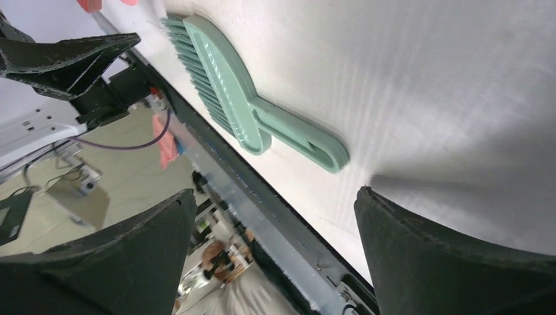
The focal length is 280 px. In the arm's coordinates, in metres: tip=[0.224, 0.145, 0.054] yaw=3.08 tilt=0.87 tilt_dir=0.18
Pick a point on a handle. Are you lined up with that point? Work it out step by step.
Handle: at (299, 134)
Where the gripper would land if it went straight down: (323, 155)
Gap right in the picture ≈ -0.019 m
Gap up in the picture ≈ -0.001 m
Picture right, in the arm's axes = (cos(yaw), sin(yaw)) = (cos(3.08), sin(3.08)) = (-0.998, 0.062)
Picture up, in the arm's axes = (-sin(yaw), cos(yaw)) = (-0.062, -0.998)
Move = gap right * picture right + gap up * picture up = -0.019 * (-0.998, 0.062) + (-0.001) * (-0.062, -0.998) = (0.019, 0.000) m
Target = tip + move = (0.224, 0.145) + (0.019, 0.000) = (0.243, 0.145) m
Distance to move = sqrt(0.019^2 + 0.000^2) = 0.019 m
Lined up (within 0.02 m)? 0.019 < 0.02, so yes
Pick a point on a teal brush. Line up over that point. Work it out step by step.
Teal brush: at (252, 118)
Where the gripper would land if it went straight down: (323, 155)
Gap right in the picture ≈ -0.073 m
Gap up in the picture ≈ -0.039 m (measured in the arm's xy plane; from this camera angle, the point appears above the landing spot)
Picture right, in the arm's axes = (cos(yaw), sin(yaw)) = (cos(3.08), sin(3.08)) = (-0.998, 0.062)
Picture up, in the arm's axes = (-sin(yaw), cos(yaw)) = (-0.062, -0.998)
Move = gap right * picture right + gap up * picture up = -0.073 * (-0.998, 0.062) + (-0.039) * (-0.062, -0.998) = (0.075, 0.034) m
Target = tip + move = (0.224, 0.145) + (0.075, 0.034) = (0.299, 0.179) m
Distance to move = sqrt(0.075^2 + 0.034^2) = 0.082 m
Lined up already (within 0.02 m)? 0.082 >= 0.02, so no
